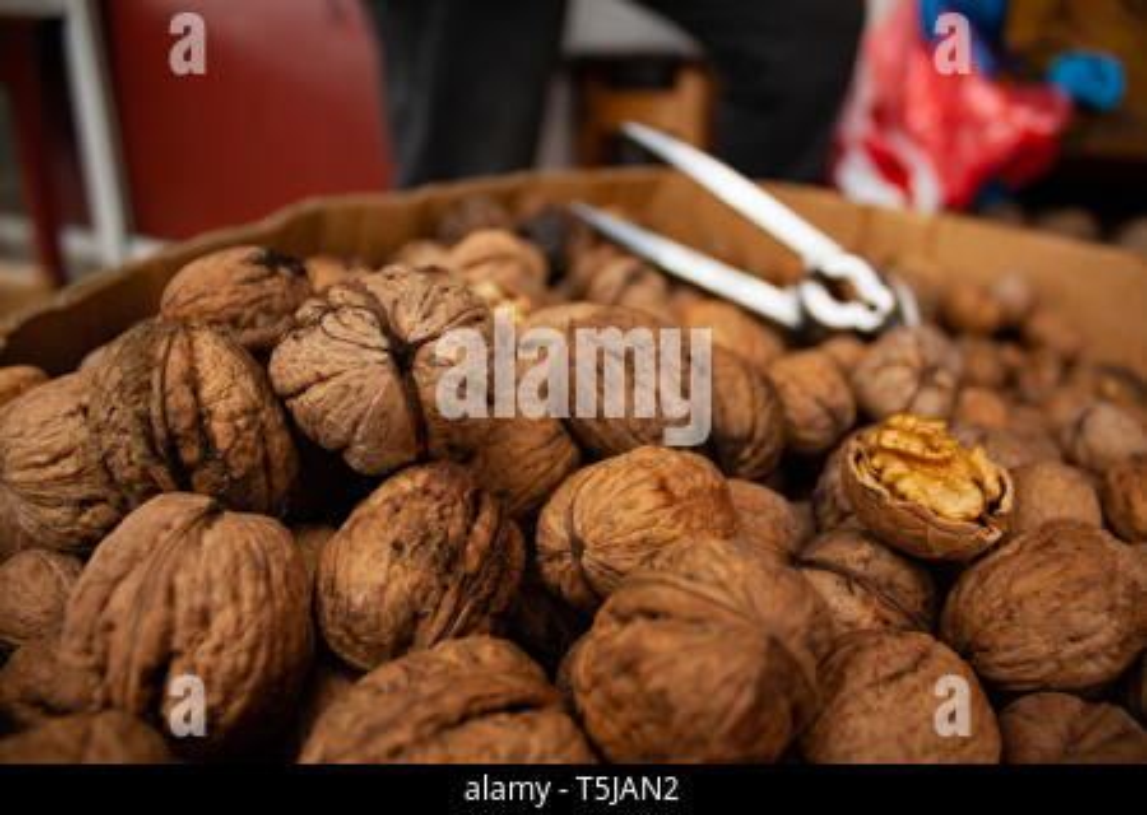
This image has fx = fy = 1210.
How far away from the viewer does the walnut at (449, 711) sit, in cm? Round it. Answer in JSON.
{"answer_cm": 19}
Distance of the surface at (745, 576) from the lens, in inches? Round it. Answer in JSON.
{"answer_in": 8}
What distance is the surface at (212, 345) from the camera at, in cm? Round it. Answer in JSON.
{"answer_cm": 22}
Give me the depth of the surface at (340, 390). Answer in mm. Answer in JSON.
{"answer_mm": 218}
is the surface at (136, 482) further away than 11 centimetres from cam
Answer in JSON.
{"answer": true}
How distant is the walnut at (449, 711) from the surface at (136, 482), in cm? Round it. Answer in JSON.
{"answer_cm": 7}
